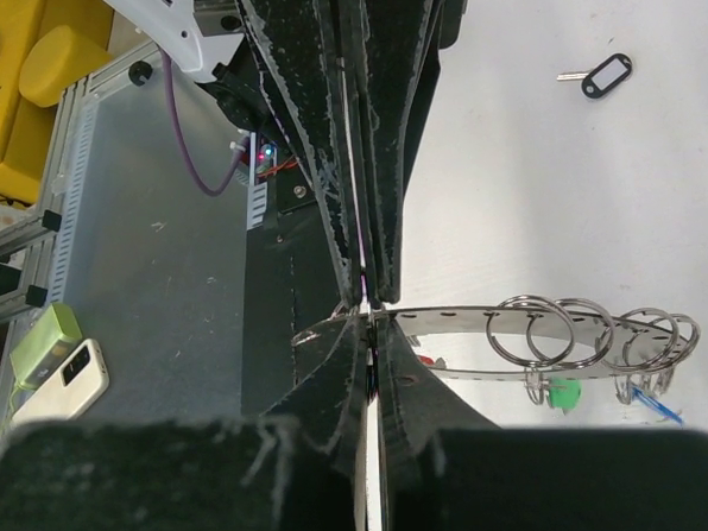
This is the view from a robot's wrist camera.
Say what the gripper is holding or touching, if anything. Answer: The gripper's fingertips appear to be pinching a thin, shiny metal strip that has several metal rings hanging on it.
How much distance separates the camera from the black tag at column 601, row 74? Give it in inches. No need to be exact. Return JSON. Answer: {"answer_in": 17}
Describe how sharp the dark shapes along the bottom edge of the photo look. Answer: They look blurry and out of focus.
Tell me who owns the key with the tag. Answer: I can't tell who owns the key from the photo.
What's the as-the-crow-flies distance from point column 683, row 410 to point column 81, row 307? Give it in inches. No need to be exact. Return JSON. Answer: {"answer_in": 27}
